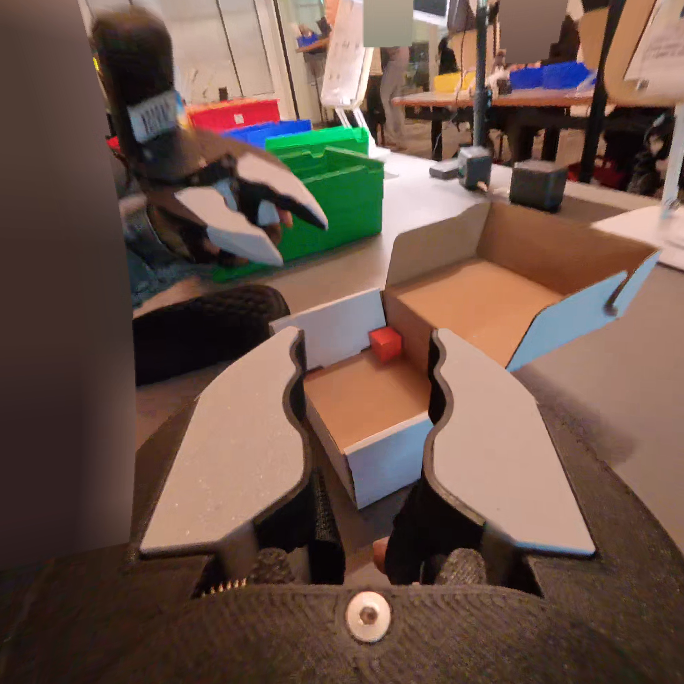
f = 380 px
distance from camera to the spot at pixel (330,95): 1232 mm
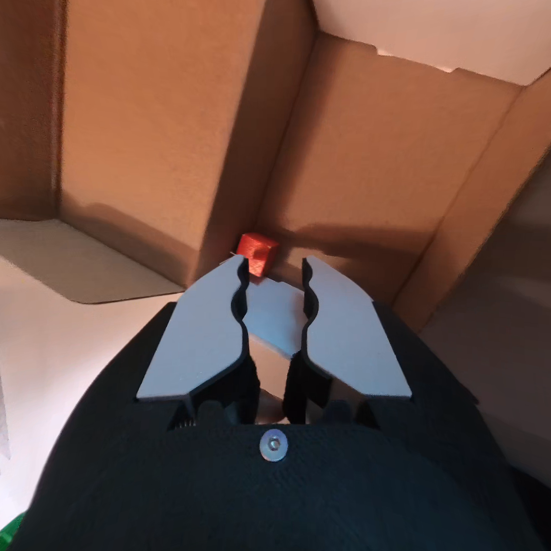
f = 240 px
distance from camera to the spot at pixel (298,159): 148 mm
